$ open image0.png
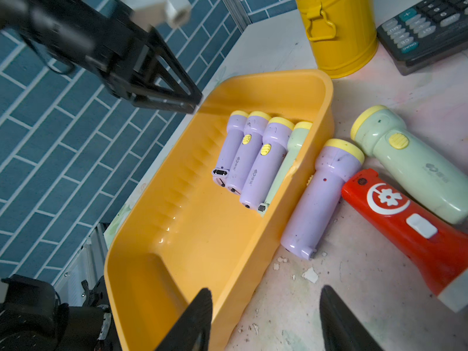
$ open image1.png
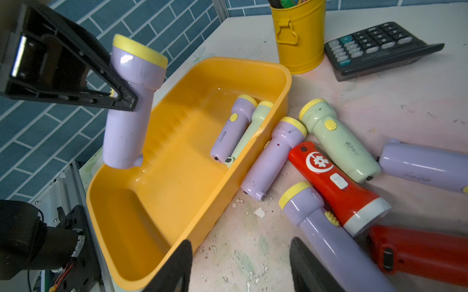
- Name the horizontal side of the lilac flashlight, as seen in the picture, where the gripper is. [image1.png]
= right
